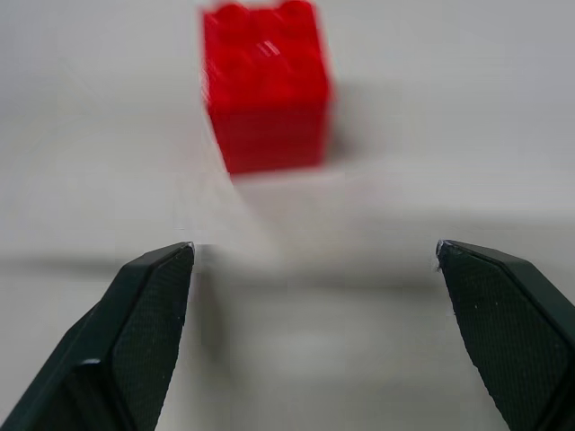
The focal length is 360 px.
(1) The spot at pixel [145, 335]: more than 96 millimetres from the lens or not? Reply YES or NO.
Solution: NO
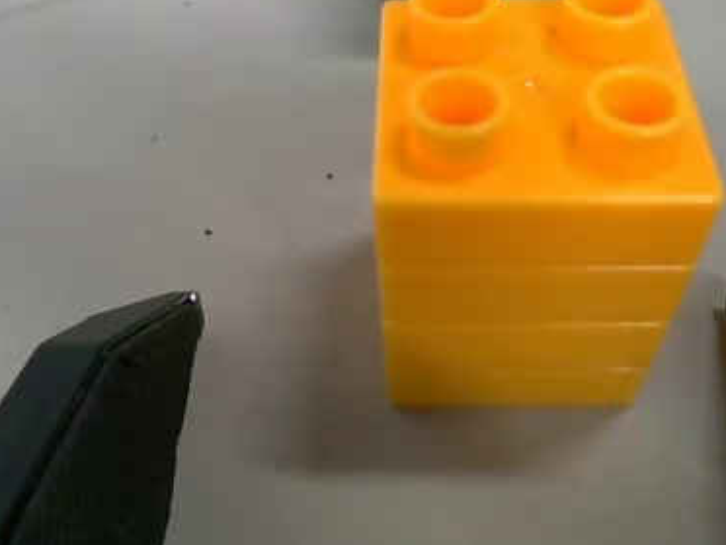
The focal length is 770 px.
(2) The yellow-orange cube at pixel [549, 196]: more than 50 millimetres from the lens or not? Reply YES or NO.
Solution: YES
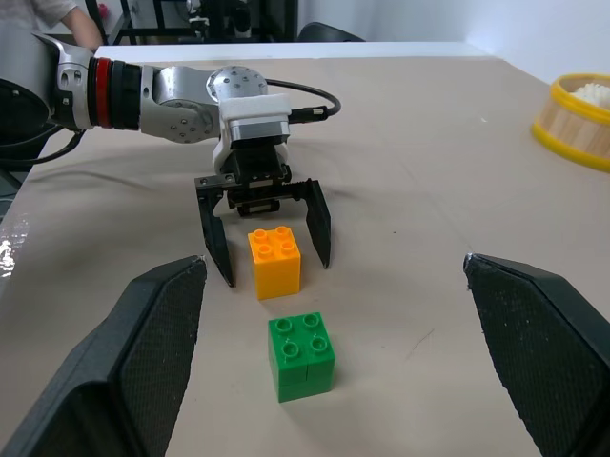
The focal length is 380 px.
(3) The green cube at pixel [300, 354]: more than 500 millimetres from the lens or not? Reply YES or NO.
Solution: NO
